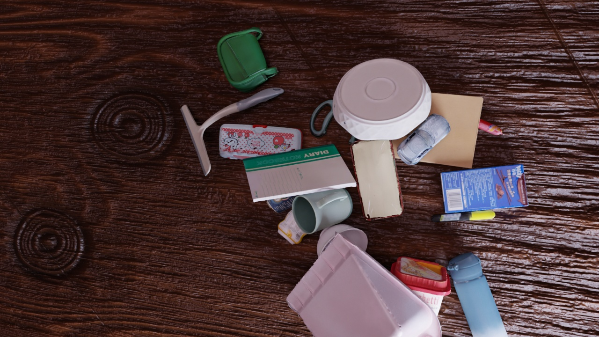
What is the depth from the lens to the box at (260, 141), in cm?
99.5
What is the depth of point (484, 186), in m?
0.861
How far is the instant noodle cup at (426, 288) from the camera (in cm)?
86.4
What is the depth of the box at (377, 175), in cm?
89.6
